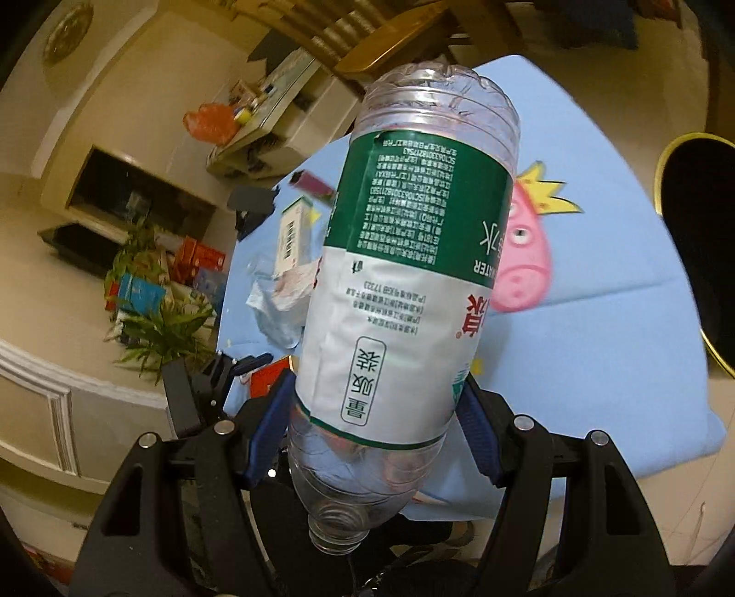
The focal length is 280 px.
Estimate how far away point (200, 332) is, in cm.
90.4
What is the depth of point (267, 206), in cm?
51.1
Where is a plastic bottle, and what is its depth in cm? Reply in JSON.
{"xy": [405, 285], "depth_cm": 7.9}
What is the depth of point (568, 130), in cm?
18.0
